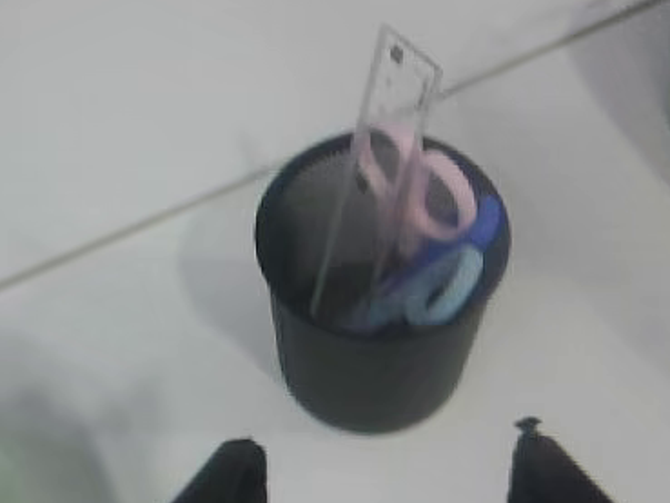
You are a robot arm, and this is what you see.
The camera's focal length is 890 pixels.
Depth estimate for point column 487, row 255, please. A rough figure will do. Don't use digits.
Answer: two hundred seventy-eight millimetres
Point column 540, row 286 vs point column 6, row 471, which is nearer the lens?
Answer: point column 6, row 471
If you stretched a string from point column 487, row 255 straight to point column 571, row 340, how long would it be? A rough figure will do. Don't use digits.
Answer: one hundred eighteen millimetres
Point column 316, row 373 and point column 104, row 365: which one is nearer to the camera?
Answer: point column 316, row 373
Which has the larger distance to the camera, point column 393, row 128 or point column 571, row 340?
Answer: point column 571, row 340
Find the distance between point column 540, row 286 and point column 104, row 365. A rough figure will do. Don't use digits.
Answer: one hundred eighty-nine millimetres
